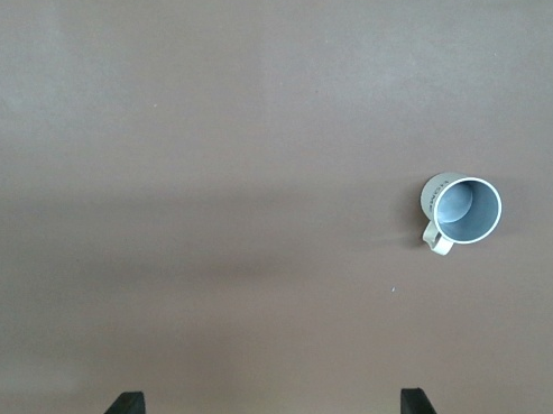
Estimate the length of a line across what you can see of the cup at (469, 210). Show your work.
True size: about 9.3 cm
Opposite edges: (426, 215), (500, 208)
Size in the image = sqrt((500 - 426)^2 + (215 - 208)^2) = 74 px
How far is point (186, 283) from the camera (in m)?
0.684
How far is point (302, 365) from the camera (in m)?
0.711
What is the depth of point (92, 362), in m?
0.734
